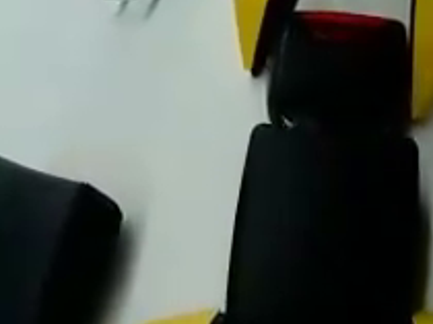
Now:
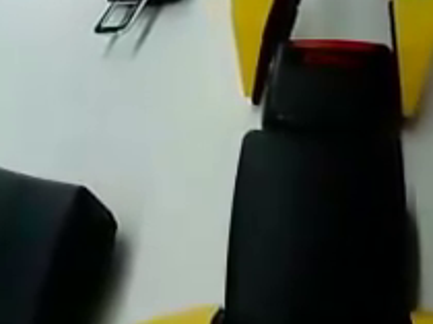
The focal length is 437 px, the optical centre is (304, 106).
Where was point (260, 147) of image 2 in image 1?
[268, 144]
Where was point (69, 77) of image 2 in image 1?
[77, 44]
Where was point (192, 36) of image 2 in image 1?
out of view
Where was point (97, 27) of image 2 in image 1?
out of view
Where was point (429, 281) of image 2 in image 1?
out of view
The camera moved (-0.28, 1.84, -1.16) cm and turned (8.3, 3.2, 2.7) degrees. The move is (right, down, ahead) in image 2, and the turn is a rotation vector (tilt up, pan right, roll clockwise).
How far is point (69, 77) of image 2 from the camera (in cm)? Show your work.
Match in image 1: (77, 44)
Lens distortion: too large to triangulate
Estimated depth ~ 20.5 cm
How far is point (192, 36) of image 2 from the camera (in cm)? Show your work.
Match in image 1: out of view, so can't triangulate
Estimated depth ~ 22.5 cm
